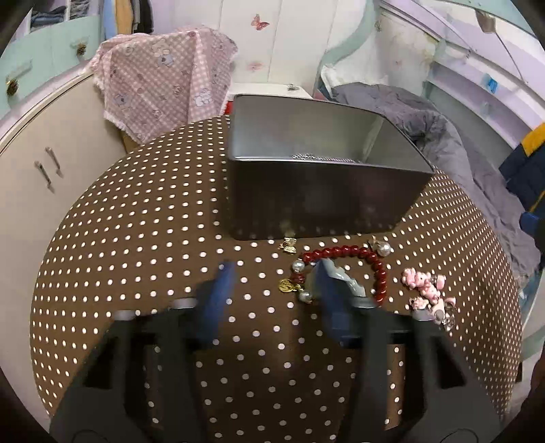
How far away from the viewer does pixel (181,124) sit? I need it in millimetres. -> About 791 millimetres.
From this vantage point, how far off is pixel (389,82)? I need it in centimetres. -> About 140.6 centimetres.
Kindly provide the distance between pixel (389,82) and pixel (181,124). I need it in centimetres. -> About 173.1 centimetres.
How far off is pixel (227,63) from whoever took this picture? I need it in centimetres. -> About 100.5 centimetres.
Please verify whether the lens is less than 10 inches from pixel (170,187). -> Yep.
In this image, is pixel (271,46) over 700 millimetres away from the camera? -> Yep.
